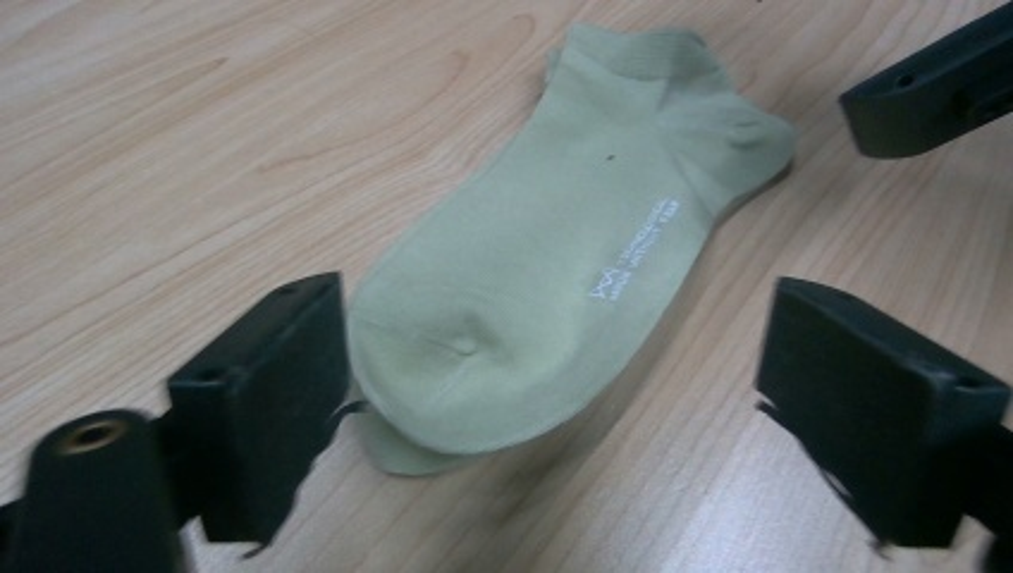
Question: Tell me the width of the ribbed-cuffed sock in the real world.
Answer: 7.9 centimeters

